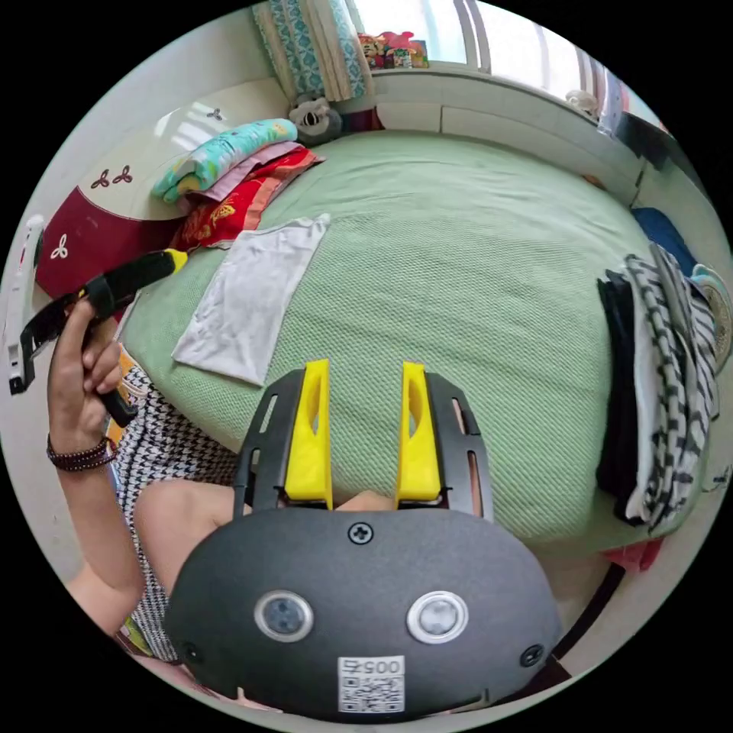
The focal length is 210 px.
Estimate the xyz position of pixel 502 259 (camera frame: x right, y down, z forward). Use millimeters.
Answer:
(245, -208, 314)

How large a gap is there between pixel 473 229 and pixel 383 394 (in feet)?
1.240

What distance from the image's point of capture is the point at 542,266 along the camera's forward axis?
0.990 ft

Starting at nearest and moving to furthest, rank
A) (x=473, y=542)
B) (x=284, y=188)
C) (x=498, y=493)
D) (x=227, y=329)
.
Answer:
(x=473, y=542)
(x=498, y=493)
(x=227, y=329)
(x=284, y=188)

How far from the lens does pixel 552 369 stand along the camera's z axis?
0.243 m

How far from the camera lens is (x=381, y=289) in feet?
1.076

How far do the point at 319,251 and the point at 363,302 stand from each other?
0.166 m

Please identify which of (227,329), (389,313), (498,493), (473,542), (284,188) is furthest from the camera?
(284,188)

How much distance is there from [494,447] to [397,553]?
0.242 m

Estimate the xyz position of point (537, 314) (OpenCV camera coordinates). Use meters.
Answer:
(0.269, -0.093, 0.272)

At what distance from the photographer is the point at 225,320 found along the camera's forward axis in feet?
1.224

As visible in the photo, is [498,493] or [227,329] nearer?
[498,493]

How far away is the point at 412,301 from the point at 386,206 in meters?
0.292

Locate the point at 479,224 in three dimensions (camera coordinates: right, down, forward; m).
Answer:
(0.230, -0.309, 0.349)

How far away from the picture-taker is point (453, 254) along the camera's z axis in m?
0.330

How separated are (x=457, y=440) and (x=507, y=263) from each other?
39.1 cm

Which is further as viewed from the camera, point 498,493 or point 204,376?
point 204,376

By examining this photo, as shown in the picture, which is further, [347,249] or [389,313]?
[347,249]

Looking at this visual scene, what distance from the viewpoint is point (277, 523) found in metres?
0.045

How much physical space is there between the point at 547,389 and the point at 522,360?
57 millimetres

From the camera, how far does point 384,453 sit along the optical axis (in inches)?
10.03

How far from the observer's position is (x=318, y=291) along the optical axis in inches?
13.60

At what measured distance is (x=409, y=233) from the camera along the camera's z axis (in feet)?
1.185
